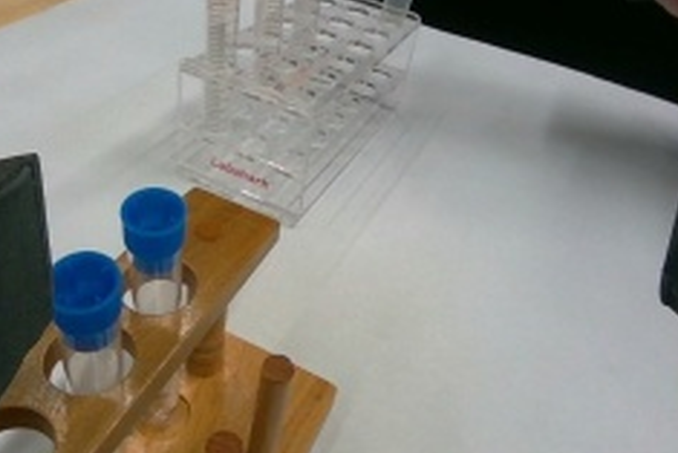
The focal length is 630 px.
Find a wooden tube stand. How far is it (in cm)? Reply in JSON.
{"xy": [90, 422], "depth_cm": 14.7}
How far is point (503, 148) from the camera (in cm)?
42.8
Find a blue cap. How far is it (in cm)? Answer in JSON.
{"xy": [87, 301], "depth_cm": 13.3}
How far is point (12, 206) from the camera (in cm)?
7.8
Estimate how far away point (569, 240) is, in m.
0.357
